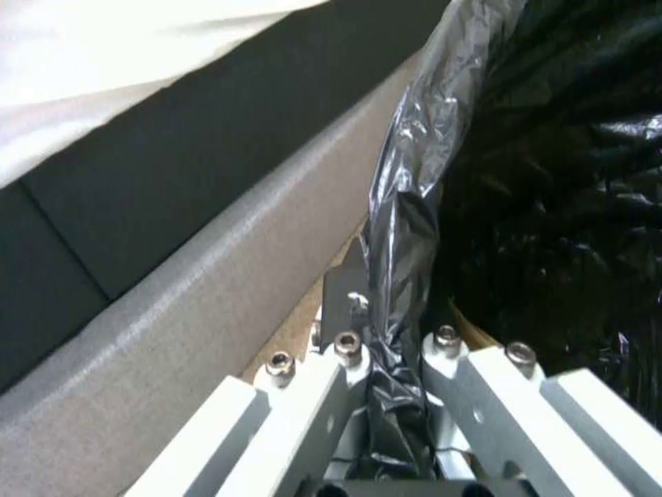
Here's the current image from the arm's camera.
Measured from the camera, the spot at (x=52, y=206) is 11 inches away.
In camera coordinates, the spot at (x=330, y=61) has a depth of 17 inches.
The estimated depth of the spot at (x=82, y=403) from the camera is 13 inches.
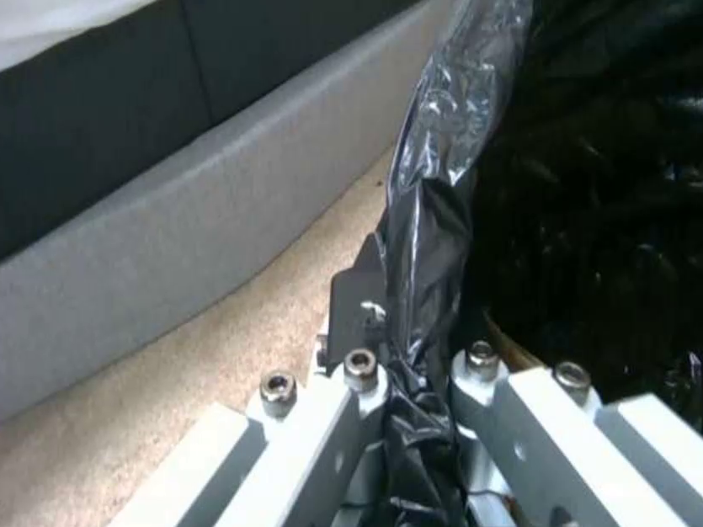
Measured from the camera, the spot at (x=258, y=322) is 22 inches away.
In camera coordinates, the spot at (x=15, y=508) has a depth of 18 inches.
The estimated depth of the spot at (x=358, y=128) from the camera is 26 inches.
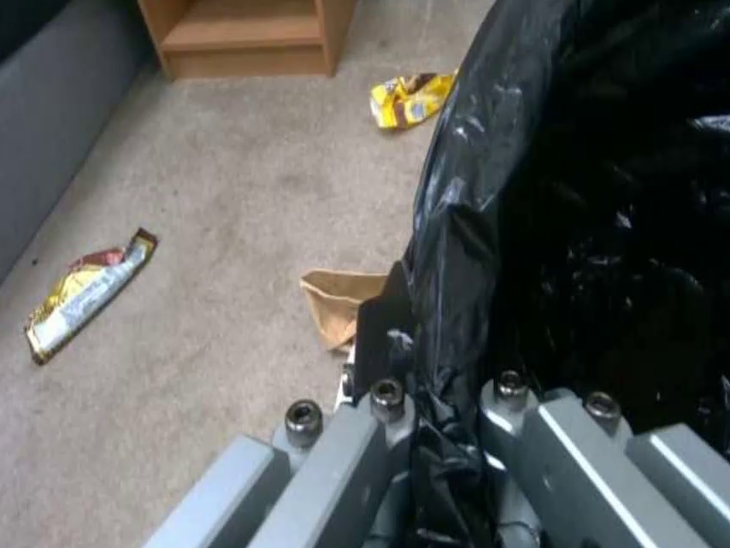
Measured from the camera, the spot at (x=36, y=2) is 27 inches away.
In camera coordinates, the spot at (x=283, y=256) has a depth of 24 inches.
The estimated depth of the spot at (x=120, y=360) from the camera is 22 inches.
